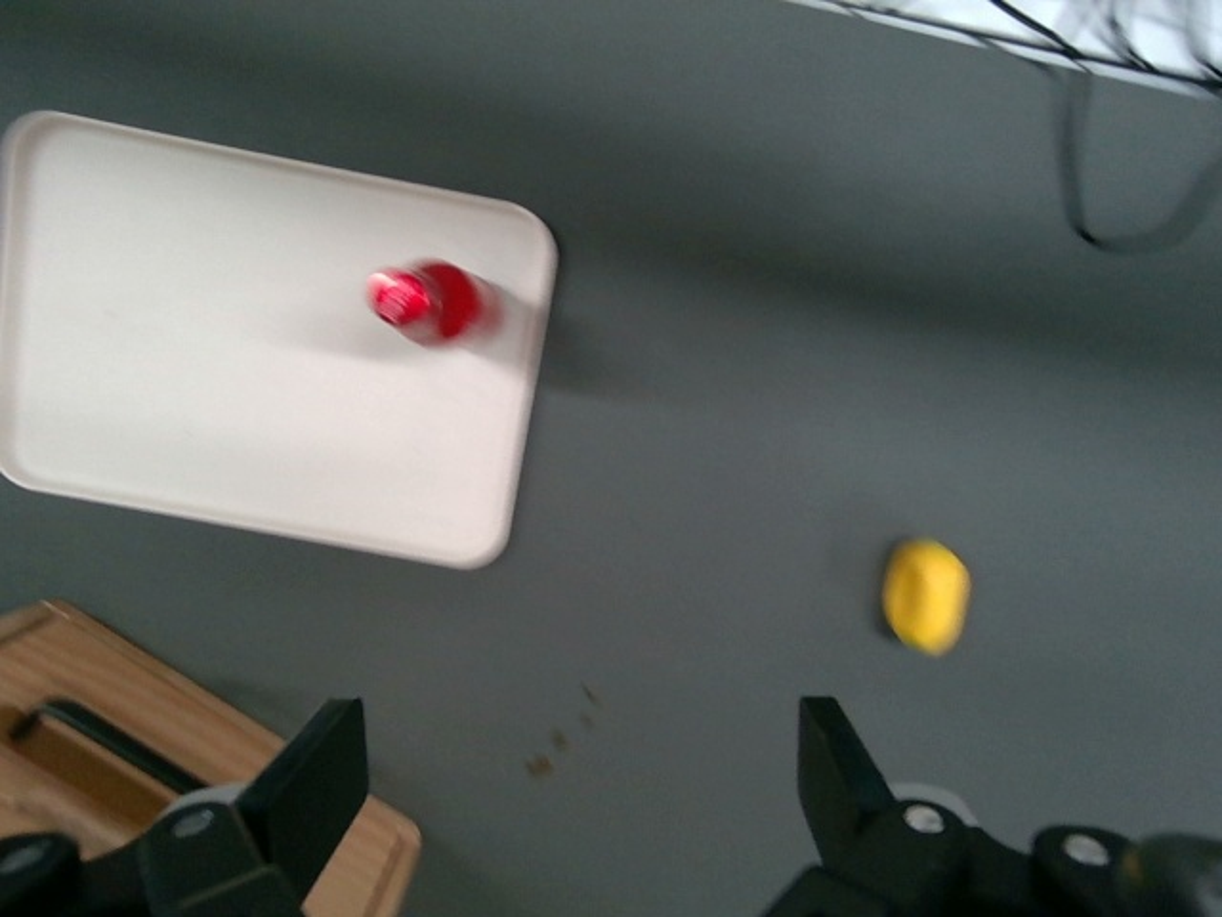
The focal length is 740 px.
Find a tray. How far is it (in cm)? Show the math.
Position in the image: (193, 365)
Edge pixels: (221, 523), (288, 160)
Size in the image = √((288 - 221)² + (523 - 160)²) = 369 px
Actual size ≈ 26.9 cm
Distance from the camera = focal length · actual size / size in the image = 740 · 26.9 / 369 = 53.9 cm
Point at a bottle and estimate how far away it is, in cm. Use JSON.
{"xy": [430, 302], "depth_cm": 37.4}
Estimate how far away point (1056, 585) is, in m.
0.587
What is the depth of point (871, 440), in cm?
56.2
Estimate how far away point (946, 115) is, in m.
0.528
